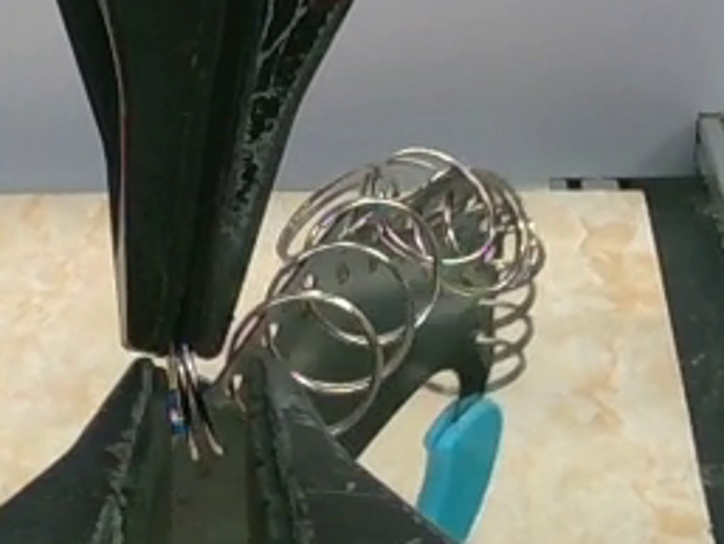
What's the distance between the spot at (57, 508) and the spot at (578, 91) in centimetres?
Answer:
Roughly 65.5 cm.
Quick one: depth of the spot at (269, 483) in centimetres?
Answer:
Roughly 10.3 cm.
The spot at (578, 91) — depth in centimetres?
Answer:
Roughly 71.2 cm.
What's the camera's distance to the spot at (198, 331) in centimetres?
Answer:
Roughly 13.8 cm.
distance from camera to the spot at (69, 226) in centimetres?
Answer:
Roughly 66.4 cm.
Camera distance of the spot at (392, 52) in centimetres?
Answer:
Roughly 70.4 cm.
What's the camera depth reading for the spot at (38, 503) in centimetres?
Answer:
Roughly 9.3 cm.
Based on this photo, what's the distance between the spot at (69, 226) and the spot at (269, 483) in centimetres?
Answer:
Roughly 58.9 cm.
